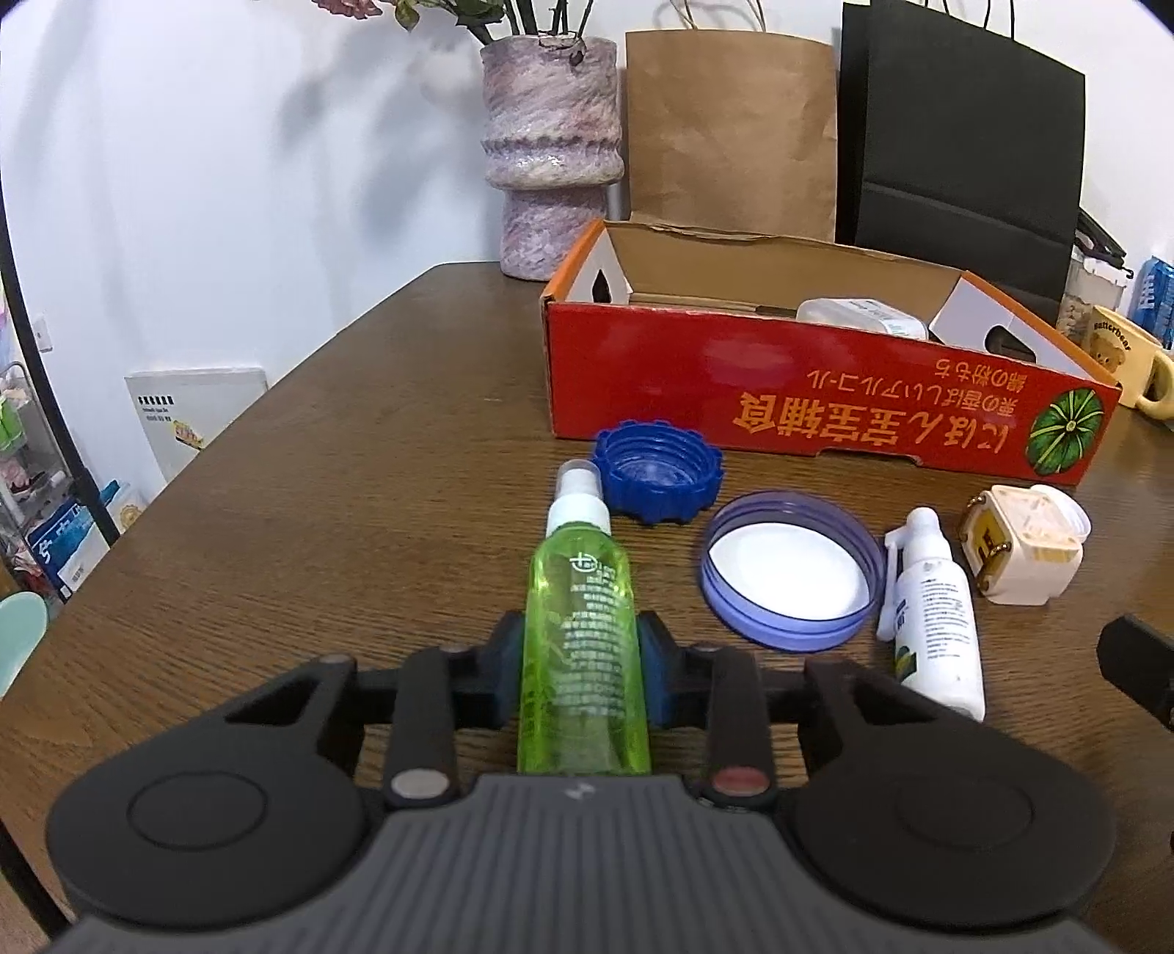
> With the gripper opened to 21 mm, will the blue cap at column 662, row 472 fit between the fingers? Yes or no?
No.
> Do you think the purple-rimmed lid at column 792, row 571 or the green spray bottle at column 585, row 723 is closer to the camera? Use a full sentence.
Between the purple-rimmed lid at column 792, row 571 and the green spray bottle at column 585, row 723, the one that comes first in depth is the green spray bottle.
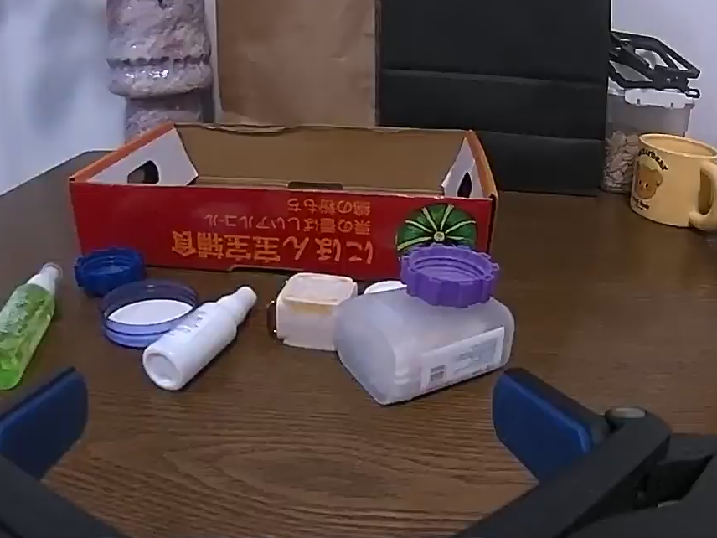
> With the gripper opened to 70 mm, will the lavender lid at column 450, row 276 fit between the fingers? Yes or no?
Yes.
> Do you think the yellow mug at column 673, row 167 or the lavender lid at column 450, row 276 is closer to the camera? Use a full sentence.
Between the yellow mug at column 673, row 167 and the lavender lid at column 450, row 276, the one that comes first in depth is the lavender lid.
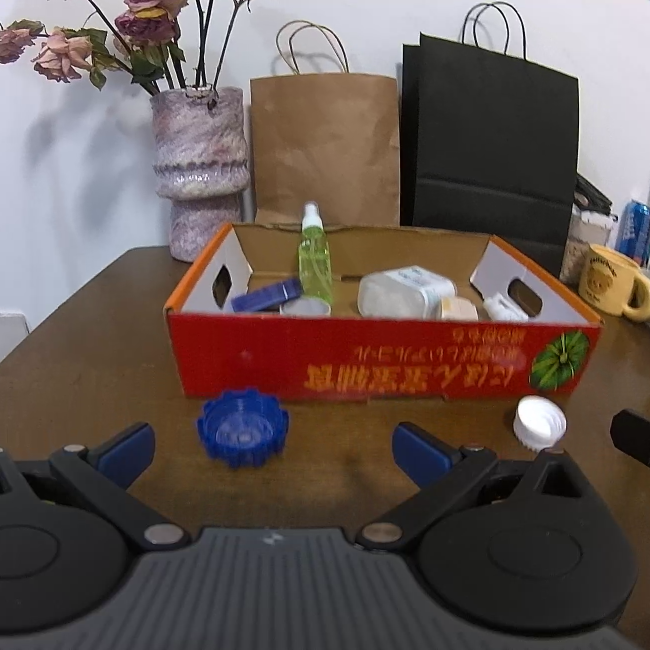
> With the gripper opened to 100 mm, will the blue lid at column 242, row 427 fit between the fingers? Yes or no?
Yes.
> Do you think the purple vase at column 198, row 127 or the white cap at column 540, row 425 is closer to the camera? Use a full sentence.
Between the purple vase at column 198, row 127 and the white cap at column 540, row 425, the one that comes first in depth is the white cap.
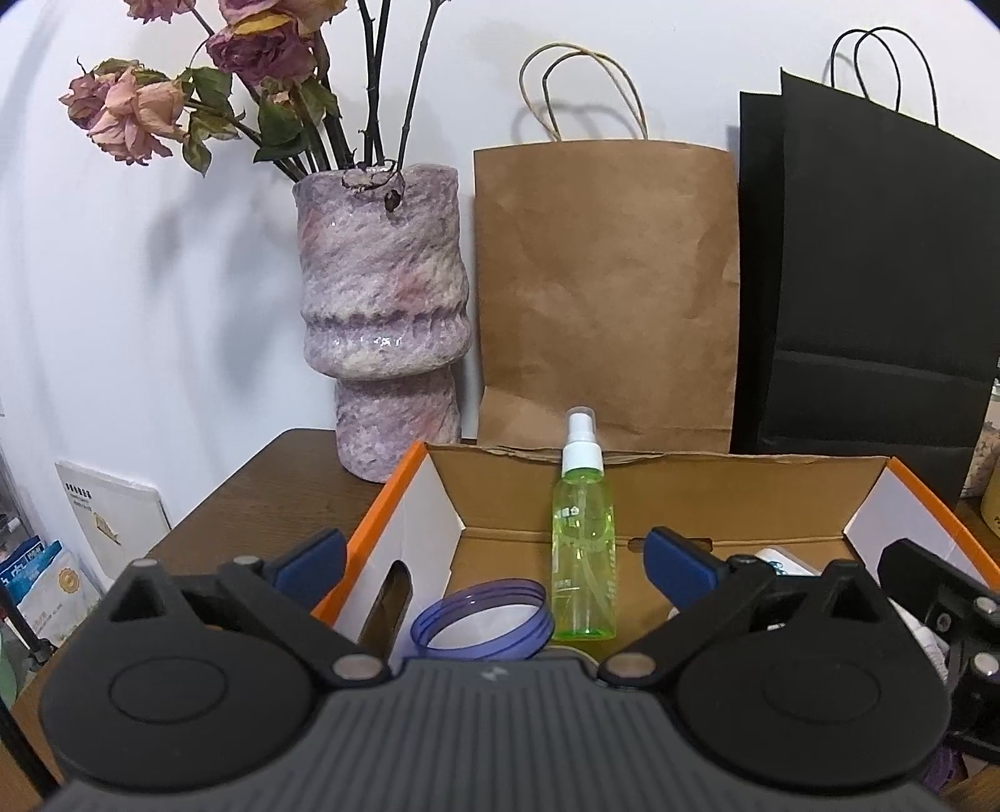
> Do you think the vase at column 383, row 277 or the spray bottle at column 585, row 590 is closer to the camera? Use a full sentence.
Between the vase at column 383, row 277 and the spray bottle at column 585, row 590, the one that comes first in depth is the spray bottle.
